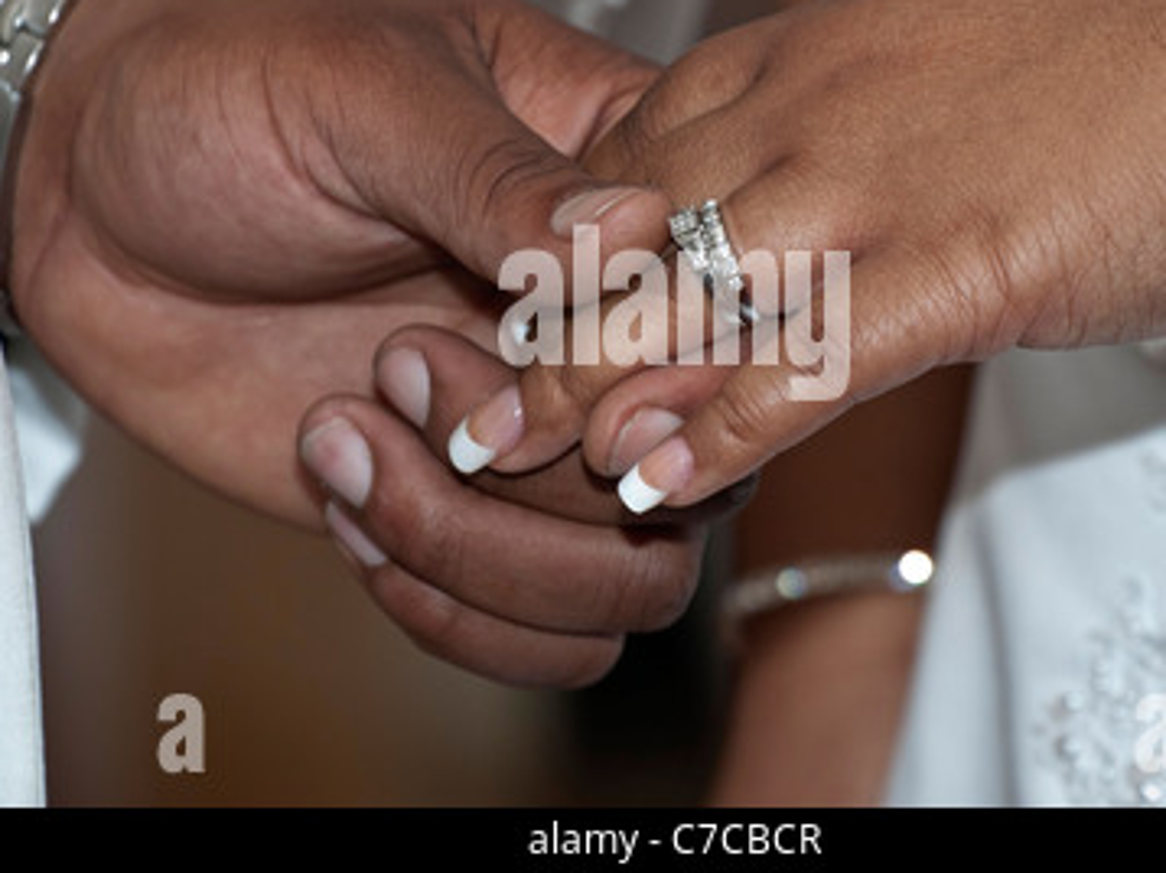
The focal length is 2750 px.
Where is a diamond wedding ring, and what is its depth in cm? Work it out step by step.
Position in the image: (714, 258)
Opposite edges: (688, 210), (747, 324)
Size in the image = √((747 − 688)² + (324 − 210)²) = 128 px
Physical size ≈ 1.9 cm
Depth = focal length × physical size ÷ size in the image = 2750 × 1.9 ÷ 128 = 40.8 cm
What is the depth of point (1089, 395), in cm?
51.1
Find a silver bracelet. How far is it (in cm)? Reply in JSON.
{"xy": [17, 66], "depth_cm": 48.4}
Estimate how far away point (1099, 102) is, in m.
0.388
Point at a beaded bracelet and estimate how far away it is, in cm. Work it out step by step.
Position in the image: (822, 581)
Opposite edges: (721, 607), (933, 561)
Size in the image = √((933 − 721)² + (607 − 561)²) = 217 px
Physical size ≈ 4.6 cm
Depth = focal length × physical size ÷ size in the image = 2750 × 4.6 ÷ 217 = 58.3 cm
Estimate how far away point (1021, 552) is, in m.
0.525
